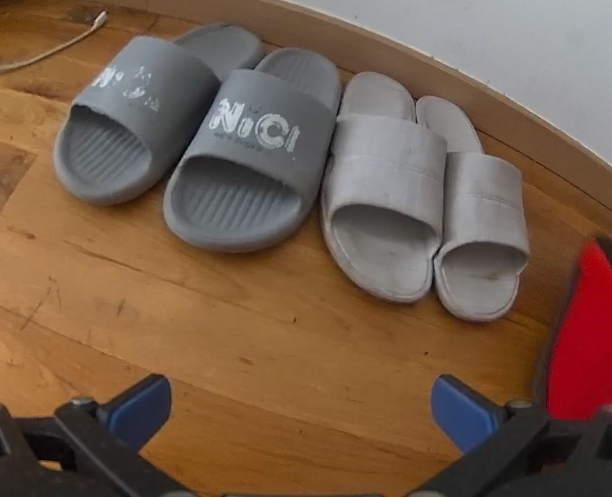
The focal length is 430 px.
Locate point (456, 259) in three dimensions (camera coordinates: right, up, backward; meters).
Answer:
(0.131, -0.009, -0.358)

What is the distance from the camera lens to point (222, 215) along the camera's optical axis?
0.314 metres

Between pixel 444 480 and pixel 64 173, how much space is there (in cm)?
33.0

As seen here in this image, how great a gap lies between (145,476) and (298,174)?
27.0 centimetres

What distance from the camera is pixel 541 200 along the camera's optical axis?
46.7 centimetres

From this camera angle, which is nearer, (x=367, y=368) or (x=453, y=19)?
(x=367, y=368)

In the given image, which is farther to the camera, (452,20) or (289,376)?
(452,20)

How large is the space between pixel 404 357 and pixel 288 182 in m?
0.161

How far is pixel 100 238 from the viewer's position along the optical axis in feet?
0.984

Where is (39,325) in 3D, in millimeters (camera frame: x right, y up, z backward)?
(-187, -52, -256)

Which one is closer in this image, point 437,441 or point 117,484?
point 117,484

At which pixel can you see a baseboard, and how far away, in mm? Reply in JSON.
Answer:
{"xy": [412, 66], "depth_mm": 457}

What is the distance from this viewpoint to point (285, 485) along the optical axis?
252mm

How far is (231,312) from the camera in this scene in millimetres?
300

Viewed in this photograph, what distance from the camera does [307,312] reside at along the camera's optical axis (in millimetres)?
317

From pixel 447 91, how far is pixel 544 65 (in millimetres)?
127

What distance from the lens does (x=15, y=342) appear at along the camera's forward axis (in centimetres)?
24.4

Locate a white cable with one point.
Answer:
(4, 69)

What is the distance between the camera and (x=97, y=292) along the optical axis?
27.9 centimetres
